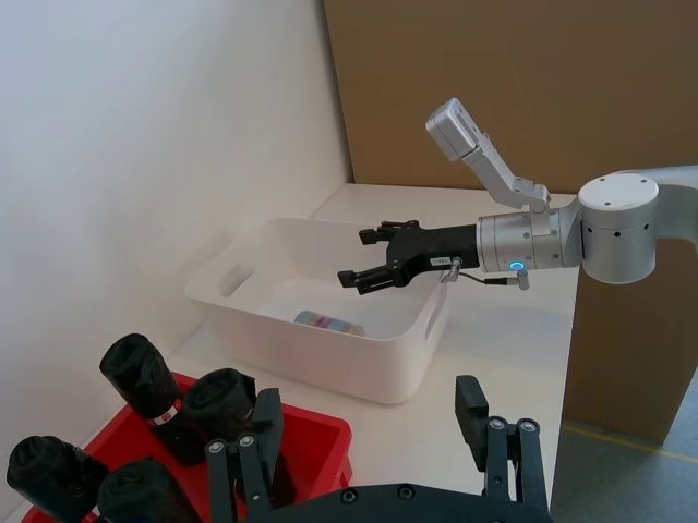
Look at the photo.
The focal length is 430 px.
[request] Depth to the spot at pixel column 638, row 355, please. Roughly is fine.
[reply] 36 in
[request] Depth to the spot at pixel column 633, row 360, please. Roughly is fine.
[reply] 37 in
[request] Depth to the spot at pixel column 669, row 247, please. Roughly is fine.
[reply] 30 in
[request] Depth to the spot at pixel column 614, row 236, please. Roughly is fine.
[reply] 14 in
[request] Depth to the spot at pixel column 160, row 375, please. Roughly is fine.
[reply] 15 in
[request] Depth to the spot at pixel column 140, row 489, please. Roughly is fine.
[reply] 10 in
